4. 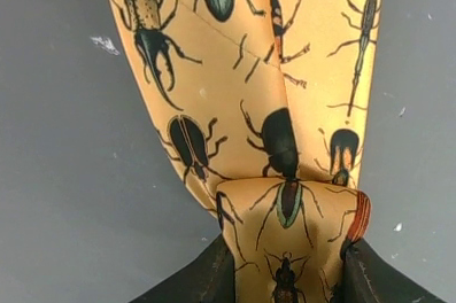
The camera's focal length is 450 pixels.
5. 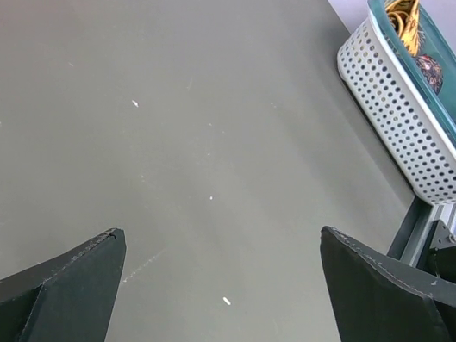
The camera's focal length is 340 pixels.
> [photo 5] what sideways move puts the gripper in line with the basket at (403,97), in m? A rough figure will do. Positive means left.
-0.26
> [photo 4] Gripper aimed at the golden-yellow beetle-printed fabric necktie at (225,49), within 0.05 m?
nope
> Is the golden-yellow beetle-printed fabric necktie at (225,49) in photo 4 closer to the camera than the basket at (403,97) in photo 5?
yep
